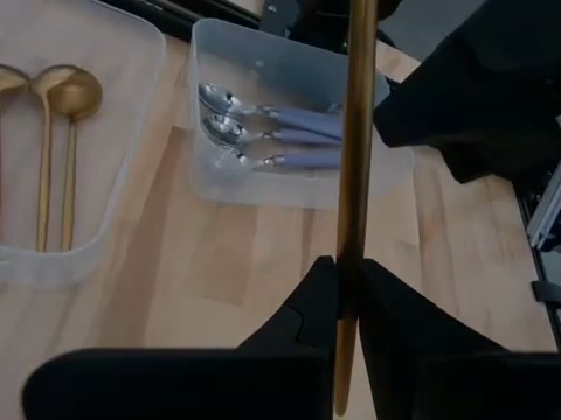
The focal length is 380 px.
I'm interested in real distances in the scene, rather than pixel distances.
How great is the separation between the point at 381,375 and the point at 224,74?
0.385 m

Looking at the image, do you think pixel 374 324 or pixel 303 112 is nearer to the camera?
pixel 374 324

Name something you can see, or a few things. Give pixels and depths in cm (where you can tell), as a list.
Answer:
- clear plastic container (227, 187)
- slim gold spoon (354, 140): 8.9 cm

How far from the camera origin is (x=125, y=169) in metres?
0.319

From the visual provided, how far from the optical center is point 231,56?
393 millimetres

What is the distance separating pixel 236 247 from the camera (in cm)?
32.3

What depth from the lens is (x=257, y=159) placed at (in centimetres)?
37.3

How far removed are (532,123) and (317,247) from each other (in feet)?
0.828

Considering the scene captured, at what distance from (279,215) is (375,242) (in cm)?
10.7

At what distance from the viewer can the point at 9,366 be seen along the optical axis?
234 millimetres

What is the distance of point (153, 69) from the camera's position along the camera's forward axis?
0.381 meters

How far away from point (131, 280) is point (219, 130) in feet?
0.478

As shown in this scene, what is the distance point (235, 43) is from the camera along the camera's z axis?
1.232 feet

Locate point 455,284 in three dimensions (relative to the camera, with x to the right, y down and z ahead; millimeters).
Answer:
(193, 82, 399)

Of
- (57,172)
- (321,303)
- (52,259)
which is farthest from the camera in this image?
(57,172)

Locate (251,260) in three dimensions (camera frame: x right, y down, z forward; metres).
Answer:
(-0.023, 0.043, 0.323)

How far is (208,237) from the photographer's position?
1.045ft

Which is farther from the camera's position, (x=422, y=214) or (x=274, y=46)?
(x=422, y=214)
